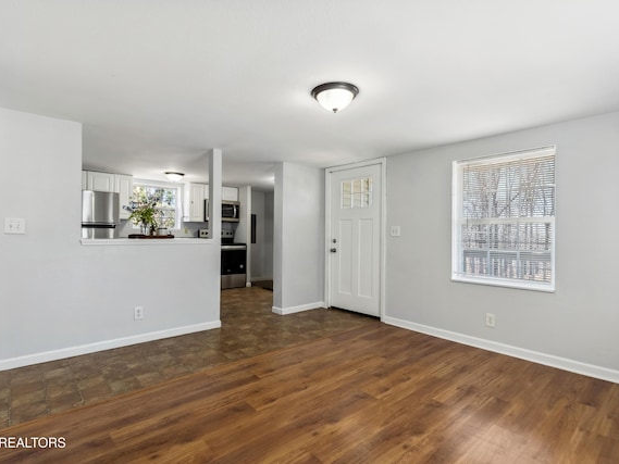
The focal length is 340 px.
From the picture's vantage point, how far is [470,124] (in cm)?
300

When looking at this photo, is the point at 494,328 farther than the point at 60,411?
Yes

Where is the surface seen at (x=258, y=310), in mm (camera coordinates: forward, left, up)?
(4975, 751, -1155)

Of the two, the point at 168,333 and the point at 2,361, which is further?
the point at 168,333

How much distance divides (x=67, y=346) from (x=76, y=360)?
6.9 inches

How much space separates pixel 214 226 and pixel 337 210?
183cm

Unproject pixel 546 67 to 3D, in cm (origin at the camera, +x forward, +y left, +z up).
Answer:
(198, -141, 98)

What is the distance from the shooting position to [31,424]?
203 centimetres

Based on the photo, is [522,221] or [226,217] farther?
[226,217]

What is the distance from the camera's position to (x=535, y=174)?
3101 mm

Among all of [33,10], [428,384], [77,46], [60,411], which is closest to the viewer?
[33,10]

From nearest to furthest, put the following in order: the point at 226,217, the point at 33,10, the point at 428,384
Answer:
the point at 33,10, the point at 428,384, the point at 226,217

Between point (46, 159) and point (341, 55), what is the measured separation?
2.73 meters

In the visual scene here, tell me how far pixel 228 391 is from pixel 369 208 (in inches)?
116

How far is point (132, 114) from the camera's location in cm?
290

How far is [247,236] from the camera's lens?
7.27m

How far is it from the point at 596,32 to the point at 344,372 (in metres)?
2.68

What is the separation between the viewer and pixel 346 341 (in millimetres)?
3562

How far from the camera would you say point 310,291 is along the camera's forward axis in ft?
16.5

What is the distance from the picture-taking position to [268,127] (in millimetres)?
3225

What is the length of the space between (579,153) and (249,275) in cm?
599

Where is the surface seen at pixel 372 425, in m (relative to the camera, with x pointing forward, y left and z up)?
(2.02, -0.38, -1.17)

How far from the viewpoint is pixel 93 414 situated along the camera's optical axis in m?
2.13
